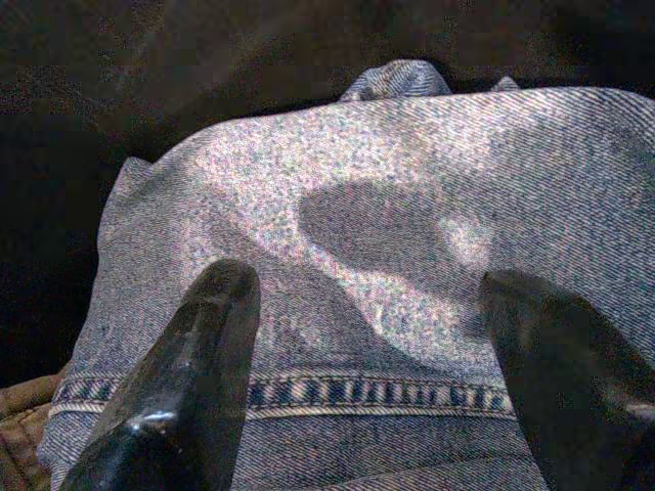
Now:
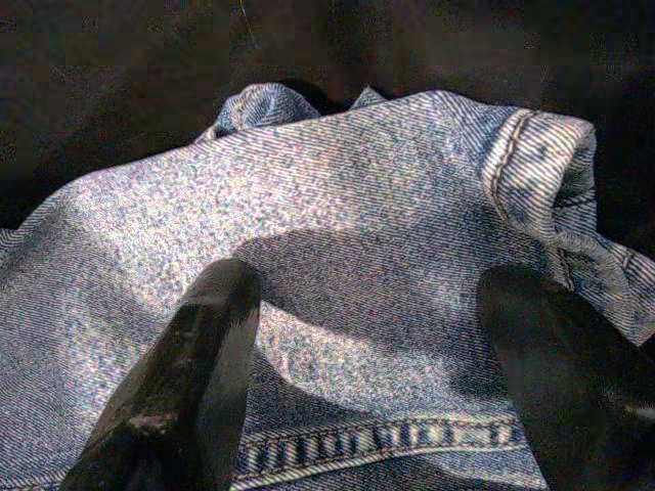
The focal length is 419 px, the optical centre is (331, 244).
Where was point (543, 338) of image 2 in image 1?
on the gripper
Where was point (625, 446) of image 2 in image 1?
on the gripper
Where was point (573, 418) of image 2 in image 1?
on the gripper
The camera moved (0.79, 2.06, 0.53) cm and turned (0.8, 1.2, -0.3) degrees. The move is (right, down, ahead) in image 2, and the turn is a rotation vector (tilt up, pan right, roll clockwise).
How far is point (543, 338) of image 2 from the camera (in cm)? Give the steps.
Same point in image 1: it moves with the camera, so can't triangulate
Depth by eye ≈ 7.5 cm
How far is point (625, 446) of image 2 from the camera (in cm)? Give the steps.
Same point in image 1: it moves with the camera, so can't triangulate
Depth by eye ≈ 5.9 cm
